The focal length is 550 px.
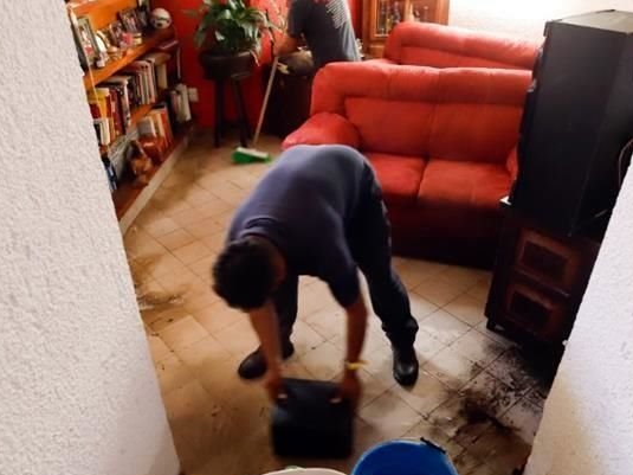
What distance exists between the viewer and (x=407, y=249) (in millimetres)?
2907

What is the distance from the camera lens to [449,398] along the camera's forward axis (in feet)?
6.78

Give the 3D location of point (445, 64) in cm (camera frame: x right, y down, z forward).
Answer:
(89, -116, 380)

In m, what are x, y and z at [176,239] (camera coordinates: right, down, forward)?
(-0.79, 0.02, 3.17)

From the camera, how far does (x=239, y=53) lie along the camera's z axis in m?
3.84

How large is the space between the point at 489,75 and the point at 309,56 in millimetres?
1500

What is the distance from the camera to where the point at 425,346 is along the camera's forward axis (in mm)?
2330

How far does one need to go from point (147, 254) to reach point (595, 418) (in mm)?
2452

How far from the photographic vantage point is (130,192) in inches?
135

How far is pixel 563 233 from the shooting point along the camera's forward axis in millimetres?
1868

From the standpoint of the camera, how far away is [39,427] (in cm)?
85

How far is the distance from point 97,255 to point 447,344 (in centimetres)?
166

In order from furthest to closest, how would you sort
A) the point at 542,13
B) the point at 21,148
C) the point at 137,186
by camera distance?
the point at 542,13, the point at 137,186, the point at 21,148

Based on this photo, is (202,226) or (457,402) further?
(202,226)

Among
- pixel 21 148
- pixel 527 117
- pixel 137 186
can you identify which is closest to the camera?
pixel 21 148

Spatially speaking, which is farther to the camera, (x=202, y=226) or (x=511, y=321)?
(x=202, y=226)

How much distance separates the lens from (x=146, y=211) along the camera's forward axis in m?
3.47

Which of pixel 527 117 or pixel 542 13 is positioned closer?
pixel 527 117

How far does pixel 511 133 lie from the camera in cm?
293

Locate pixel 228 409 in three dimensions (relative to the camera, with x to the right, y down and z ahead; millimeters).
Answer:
(-334, 664, 2074)

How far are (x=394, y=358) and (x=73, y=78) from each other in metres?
1.63

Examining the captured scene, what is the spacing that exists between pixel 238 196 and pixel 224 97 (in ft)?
3.85

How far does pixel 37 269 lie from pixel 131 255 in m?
2.24
